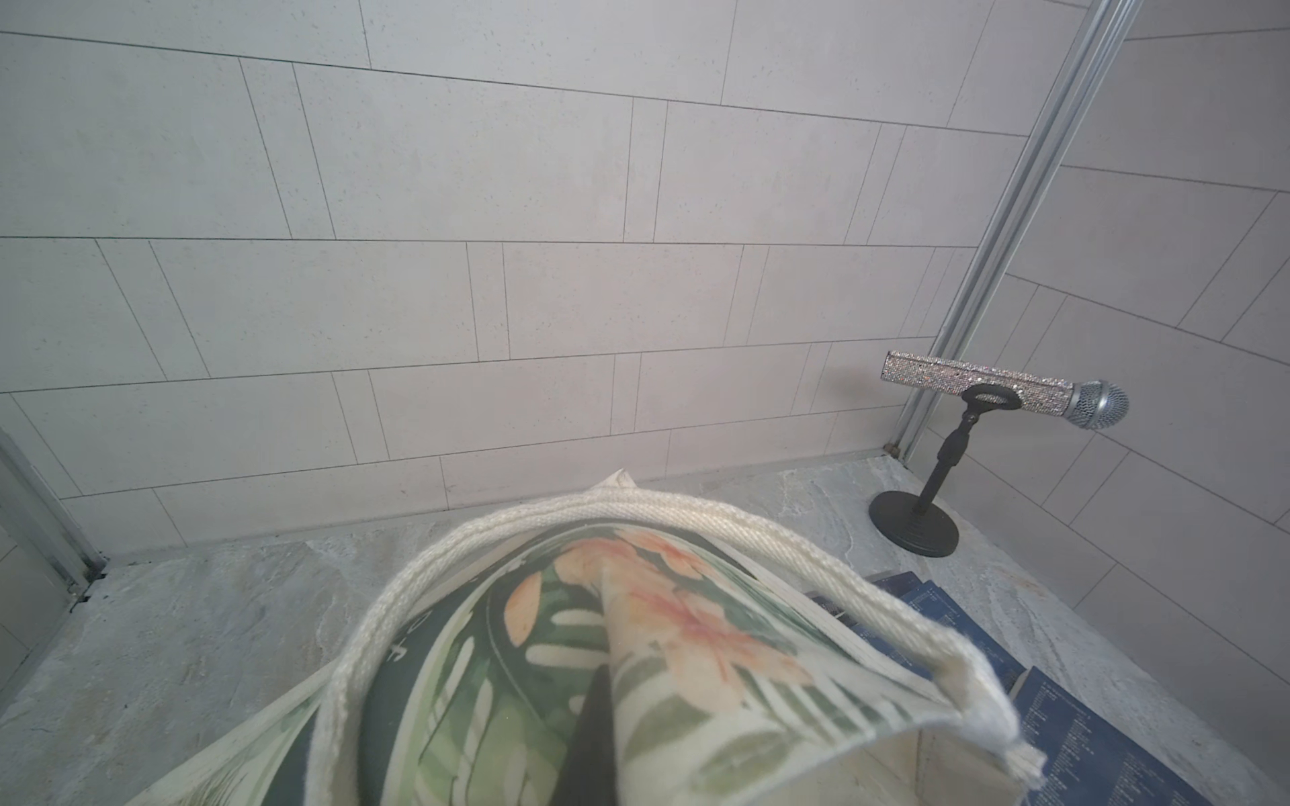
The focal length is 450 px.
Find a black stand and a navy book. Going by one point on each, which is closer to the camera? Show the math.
Black stand: pixel (911, 522), depth ≈ 63.7 cm
Navy book: pixel (1099, 770), depth ≈ 37.9 cm
Depths: 37.9 < 63.7
Closer to the camera: navy book
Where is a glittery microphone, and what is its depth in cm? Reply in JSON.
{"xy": [1090, 404], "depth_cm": 48.8}
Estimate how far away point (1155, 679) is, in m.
0.50
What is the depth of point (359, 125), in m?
0.40
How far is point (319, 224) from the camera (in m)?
0.43
